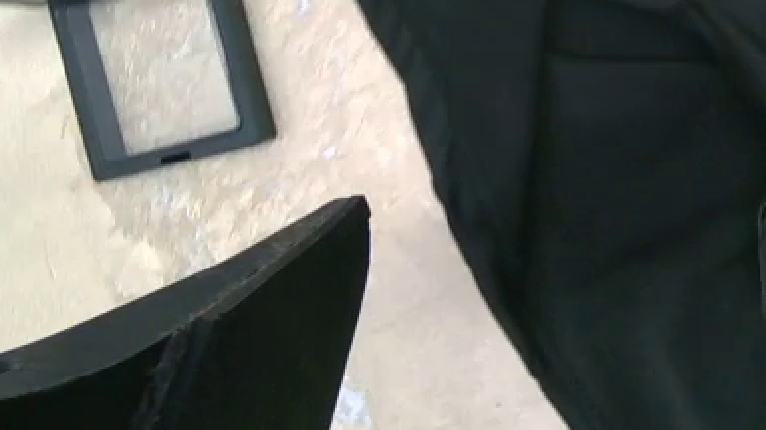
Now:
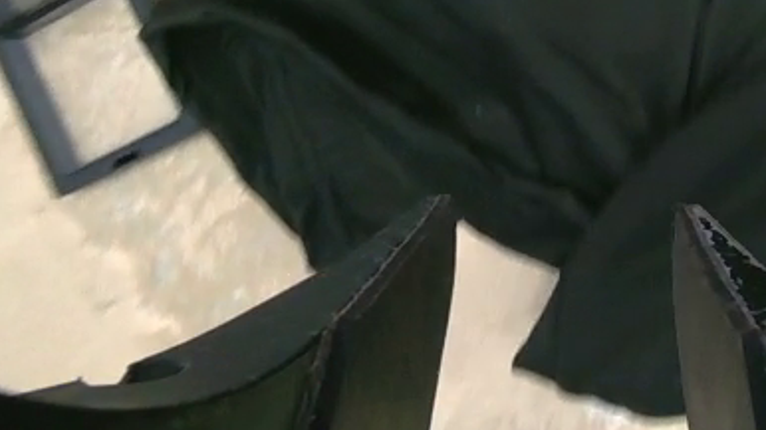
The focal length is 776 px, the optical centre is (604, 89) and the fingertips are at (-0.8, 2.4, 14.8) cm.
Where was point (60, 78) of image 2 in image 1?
[117, 58]
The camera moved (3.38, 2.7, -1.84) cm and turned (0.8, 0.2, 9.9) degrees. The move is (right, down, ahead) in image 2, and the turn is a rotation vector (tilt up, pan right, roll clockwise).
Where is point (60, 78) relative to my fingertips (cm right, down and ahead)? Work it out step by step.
Match in image 1: (117, 58)
Lens distortion: small
Corrected for the turn = (117, 58) rotated by (-0.8, -0.2, -9.9) degrees = (116, 153)
Parallax in y = 153 - 78 = 75 px
Pixels from centre = 153 - 89 = 64 px
Depth = (focal length * move down - pixels from centre * move ahead) / parallax = (776 * 2.7 - 64 * (-1.84)) / 75 = (2095.2 - (-117.76)) / 75 = 2212.96 / 75 = 29.5 cm
Right of the camera ~ -20.9 cm
Down from the camera ~ -0.4 cm
From the fingertips = (right, down, depth) - fingertips = (-20.9, -0.4, 29.5) - (-0.8, 2.4, 14.8) = (-20.1, -2.8, 14.7) cm
Between the fingers? no
